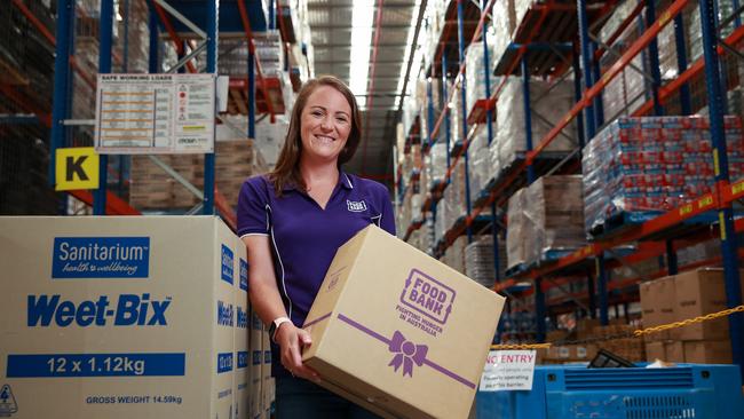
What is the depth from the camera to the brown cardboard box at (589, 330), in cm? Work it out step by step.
Opposite edges: (578, 326), (601, 326)
Physical span across the line of sight ≈ 25.8 cm
Apparent span = 601 - 578 = 23 px
Focal length ≈ 720 px
Distance = focal length · physical span / apparent span = 720 · 25.8 / 23 = 807.7 cm
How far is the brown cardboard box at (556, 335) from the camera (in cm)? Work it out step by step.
Opposite edges: (546, 337), (568, 334)
Physical span across the line of sight ≈ 29.8 cm
Apparent span = √((568 - 546)² + (337 - 334)²) = 22 px
Distance = focal length · physical span / apparent span = 720 · 29.8 / 22 = 975.3 cm
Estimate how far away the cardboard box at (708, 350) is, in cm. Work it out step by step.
Opposite edges: (684, 352), (731, 352)
Physical span across the line of sight ≈ 29.3 cm
Apparent span = 731 - 684 = 47 px
Distance = focal length · physical span / apparent span = 720 · 29.3 / 47 = 448.9 cm
